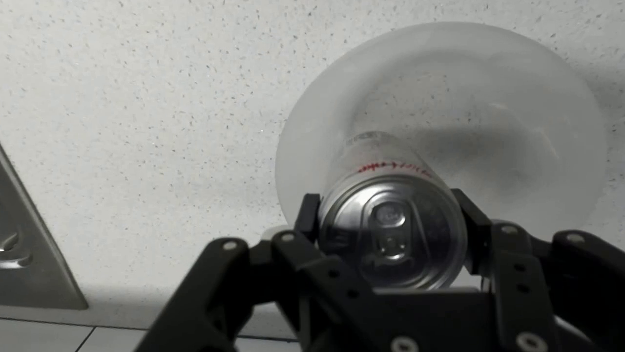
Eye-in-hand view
Depth-wise, the surface at <38, 252> exceeds the surface at <544, 156> by 152mm.
The camera sees the surface at <369, 204> at a depth of 134mm.
From where the picture was taken, the surface at <227, 260> is about 109mm away.
Of the surface at <44, 175> and the surface at <288, 331>, the more remote from the camera is the surface at <288, 331>.
